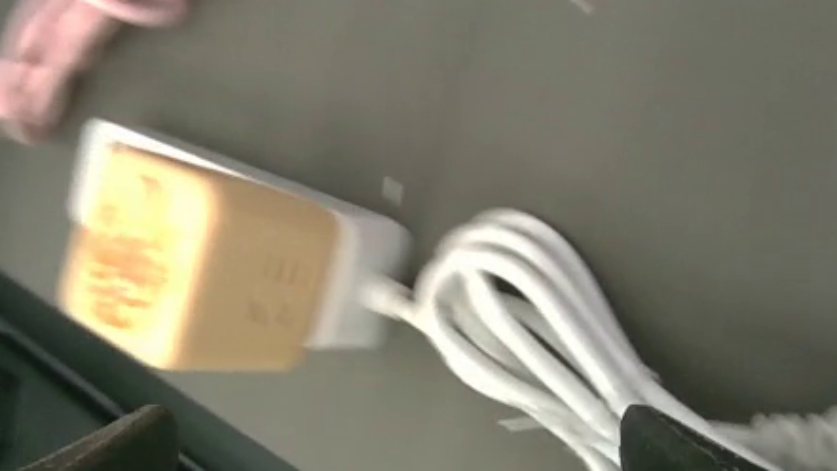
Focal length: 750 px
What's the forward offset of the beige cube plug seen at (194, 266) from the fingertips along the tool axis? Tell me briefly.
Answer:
2.4 inches ahead.
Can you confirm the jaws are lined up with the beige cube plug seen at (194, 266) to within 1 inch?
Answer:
No
